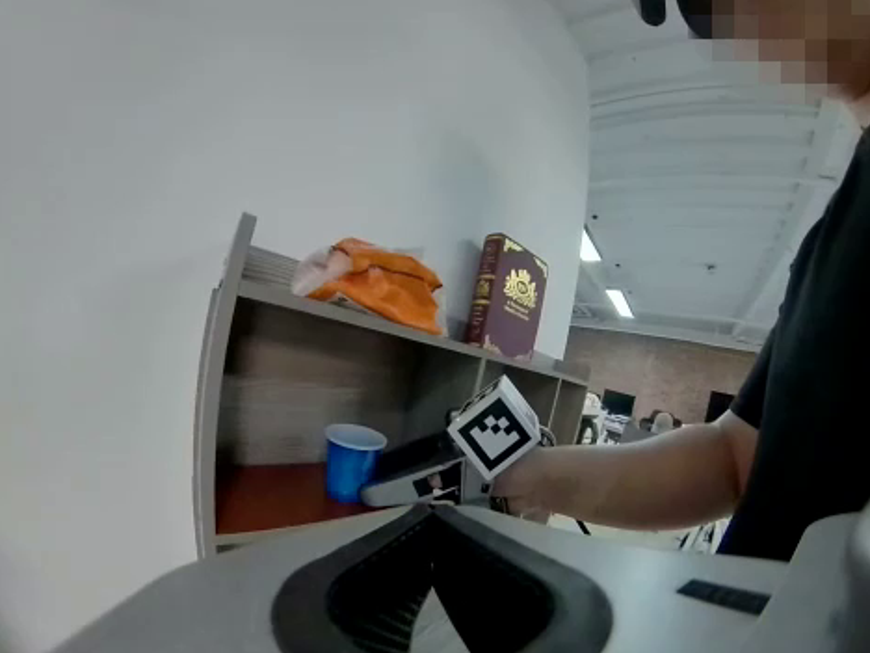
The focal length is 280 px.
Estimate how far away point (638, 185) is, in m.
1.666
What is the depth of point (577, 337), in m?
5.038
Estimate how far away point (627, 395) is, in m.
4.058
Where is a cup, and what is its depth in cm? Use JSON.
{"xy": [350, 460], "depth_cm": 30.0}
